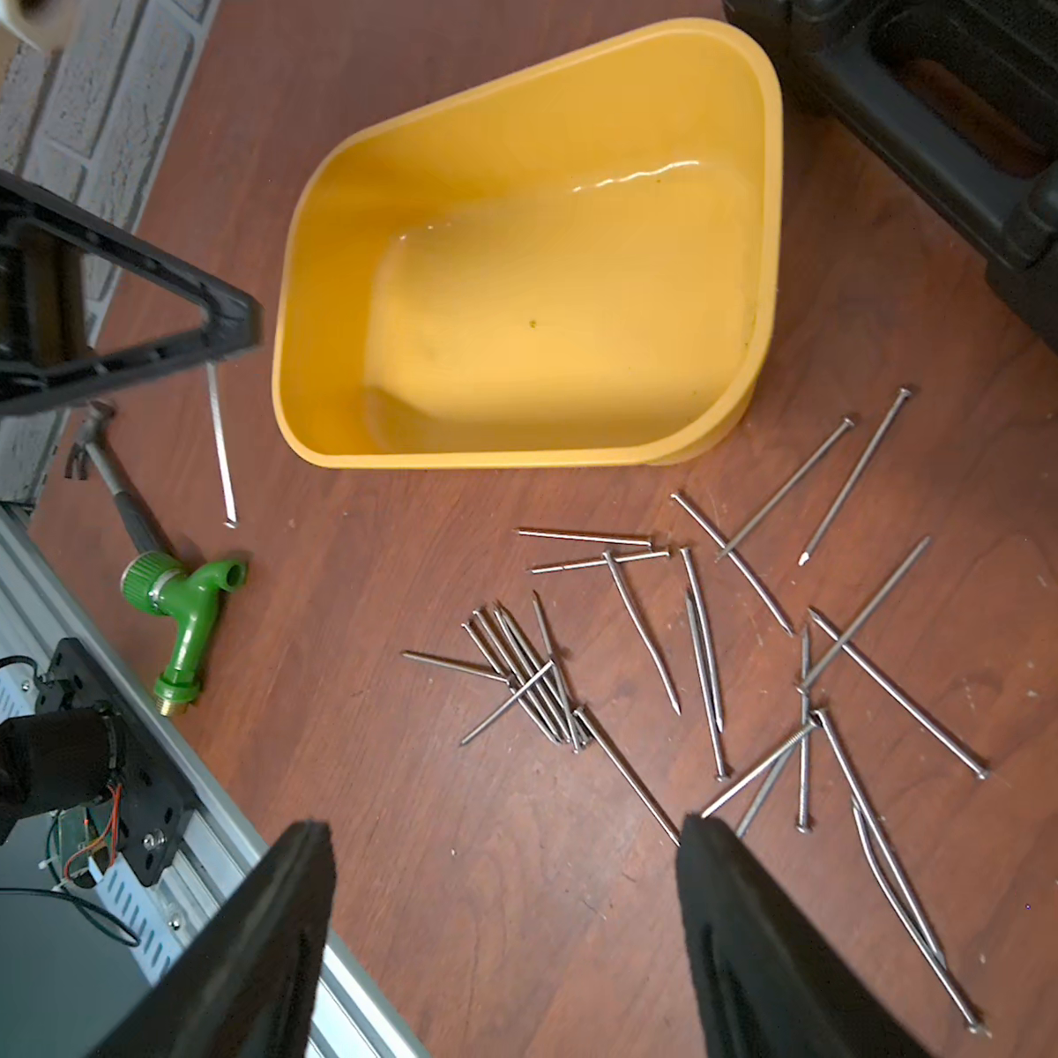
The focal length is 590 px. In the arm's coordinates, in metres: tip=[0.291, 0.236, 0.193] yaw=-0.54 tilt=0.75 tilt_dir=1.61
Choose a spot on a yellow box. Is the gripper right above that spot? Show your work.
Yellow box: at (528, 295)
Going straight down, the gripper lands at: (701, 708)
Offset right in the picture ≈ -0.079 m
Offset up in the picture ≈ 0.190 m
Picture right, in the arm's axes = (cos(yaw), sin(yaw)) = (cos(-0.54), sin(-0.54)) = (0.858, -0.514)
Picture up, in the arm's axes = (-sin(yaw), cos(yaw)) = (0.514, 0.858)
Move = offset right · picture right + offset up · picture up = -0.079 · (0.858, -0.514) + 0.190 · (0.514, 0.858) = (0.030, 0.204) m
Goal = tip + move = (0.291, 0.236) + (0.030, 0.204) = (0.321, 0.440) m
Length of the move = √(0.030² + 0.204²) = 0.206 m
Lined up (within 0.02 m)? 0.206 ≥ 0.02, so no
